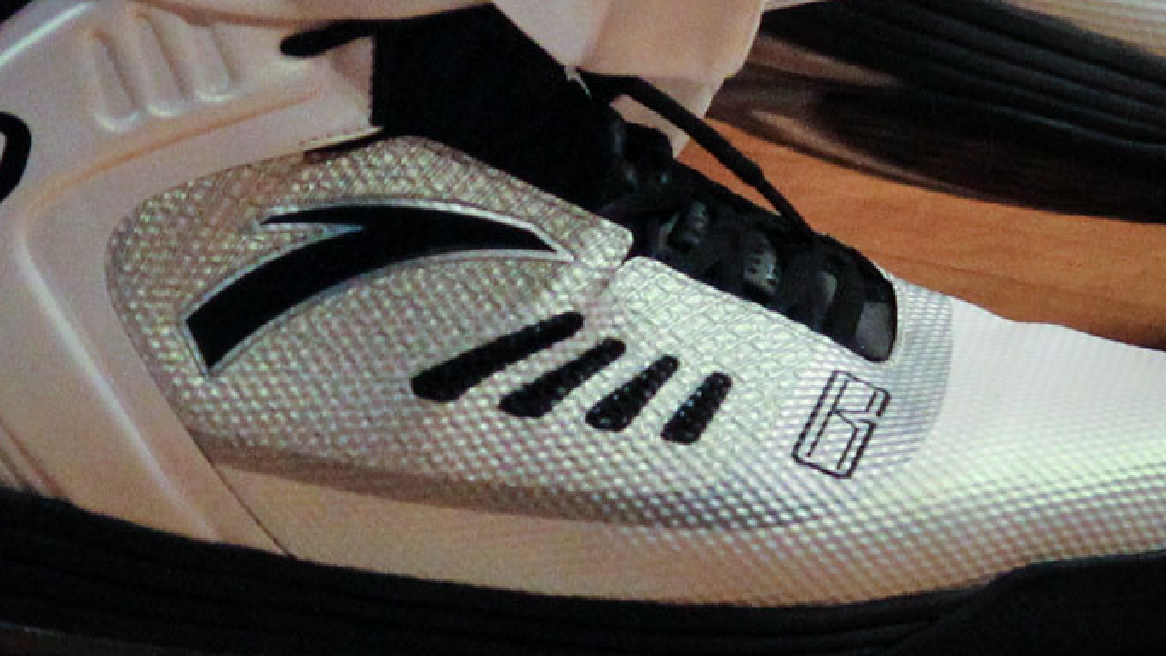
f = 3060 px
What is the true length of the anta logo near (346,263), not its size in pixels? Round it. 0.07 metres
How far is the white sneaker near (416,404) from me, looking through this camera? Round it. 0.59 metres
